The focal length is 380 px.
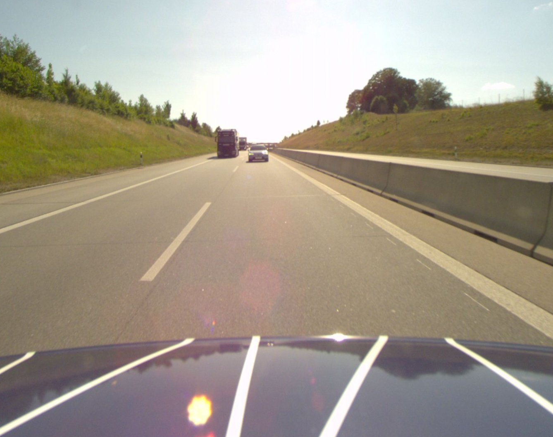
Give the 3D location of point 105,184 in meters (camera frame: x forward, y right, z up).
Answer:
(17.26, -8.11, 1.63)

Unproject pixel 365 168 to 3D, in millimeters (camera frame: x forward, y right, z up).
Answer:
(13215, 3066, 1780)

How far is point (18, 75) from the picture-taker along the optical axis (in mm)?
29241

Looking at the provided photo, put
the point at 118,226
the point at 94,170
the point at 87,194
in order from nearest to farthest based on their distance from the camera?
the point at 118,226, the point at 87,194, the point at 94,170

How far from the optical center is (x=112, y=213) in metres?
9.71

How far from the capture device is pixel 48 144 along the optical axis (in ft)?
75.7

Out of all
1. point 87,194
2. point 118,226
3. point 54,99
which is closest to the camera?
point 118,226

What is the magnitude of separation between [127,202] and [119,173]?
13.8 meters

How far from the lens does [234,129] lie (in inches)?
1896

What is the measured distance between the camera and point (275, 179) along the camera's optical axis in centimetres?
1735

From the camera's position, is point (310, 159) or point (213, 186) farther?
point (310, 159)

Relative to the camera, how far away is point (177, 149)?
184 ft

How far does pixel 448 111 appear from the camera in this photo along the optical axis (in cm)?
5928

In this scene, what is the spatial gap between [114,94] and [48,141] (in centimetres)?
3880

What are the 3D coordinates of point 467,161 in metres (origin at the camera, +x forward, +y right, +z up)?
(30.87, 15.23, 4.72)

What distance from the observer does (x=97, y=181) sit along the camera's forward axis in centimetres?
1860

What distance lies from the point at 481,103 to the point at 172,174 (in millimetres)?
54417

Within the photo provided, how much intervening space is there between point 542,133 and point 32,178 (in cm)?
3587

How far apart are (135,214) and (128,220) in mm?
791

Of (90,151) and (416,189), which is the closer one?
(416,189)

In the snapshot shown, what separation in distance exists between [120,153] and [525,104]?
141 ft

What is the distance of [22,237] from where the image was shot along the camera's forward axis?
7.26 meters
